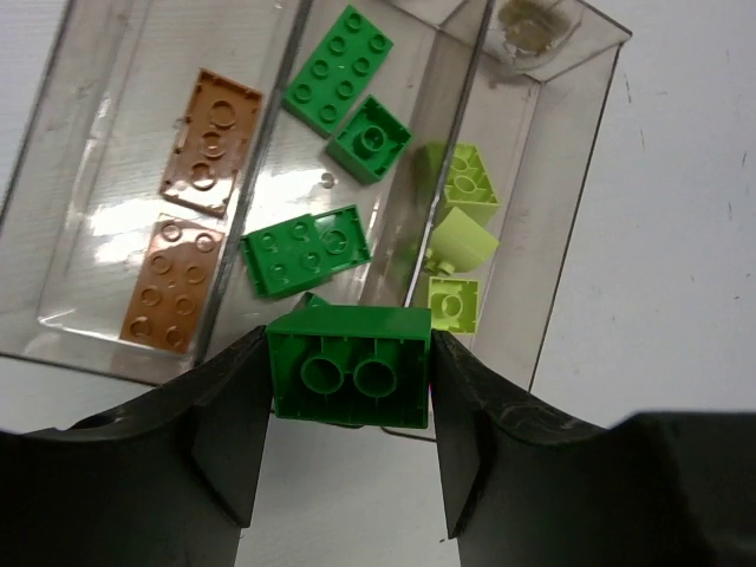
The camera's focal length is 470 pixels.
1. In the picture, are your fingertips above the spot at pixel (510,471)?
Yes.
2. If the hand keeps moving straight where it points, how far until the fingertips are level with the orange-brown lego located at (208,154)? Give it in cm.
11.0 cm.
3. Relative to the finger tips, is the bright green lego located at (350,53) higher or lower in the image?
Higher.
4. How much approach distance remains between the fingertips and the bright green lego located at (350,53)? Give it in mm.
168 mm.
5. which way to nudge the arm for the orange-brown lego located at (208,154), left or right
Left.
